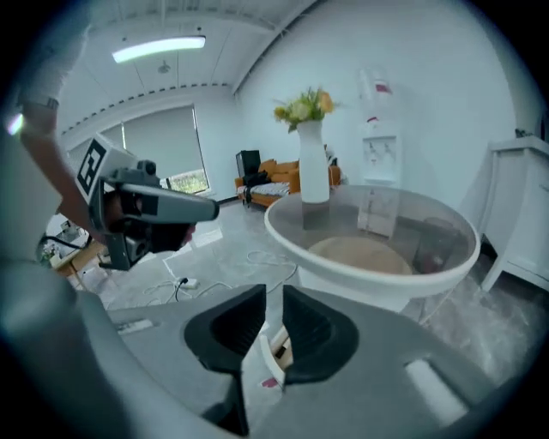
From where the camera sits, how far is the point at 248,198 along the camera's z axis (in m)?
1.911

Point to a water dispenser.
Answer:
(377,112)

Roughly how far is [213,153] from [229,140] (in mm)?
536

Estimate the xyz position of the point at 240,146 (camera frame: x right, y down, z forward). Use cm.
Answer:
(-89.8, -188.0, 298.1)

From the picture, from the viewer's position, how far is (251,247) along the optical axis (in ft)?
3.489

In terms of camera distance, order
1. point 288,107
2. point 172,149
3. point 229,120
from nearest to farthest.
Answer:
1. point 288,107
2. point 172,149
3. point 229,120

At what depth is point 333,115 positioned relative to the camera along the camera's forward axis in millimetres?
1114

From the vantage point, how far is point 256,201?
5.920 ft

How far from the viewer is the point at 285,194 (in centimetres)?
118.4

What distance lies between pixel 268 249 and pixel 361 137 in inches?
44.39

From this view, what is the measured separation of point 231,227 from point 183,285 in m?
0.934

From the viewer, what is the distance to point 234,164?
3027mm

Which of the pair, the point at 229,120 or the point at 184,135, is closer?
the point at 184,135

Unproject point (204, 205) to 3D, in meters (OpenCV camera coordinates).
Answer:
(-0.072, -0.014, 0.121)

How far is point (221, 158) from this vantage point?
2.848 meters

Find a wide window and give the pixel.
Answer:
[158, 138]

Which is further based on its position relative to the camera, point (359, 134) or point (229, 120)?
point (229, 120)

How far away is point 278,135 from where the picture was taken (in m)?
1.952

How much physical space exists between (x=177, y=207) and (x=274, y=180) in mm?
1958
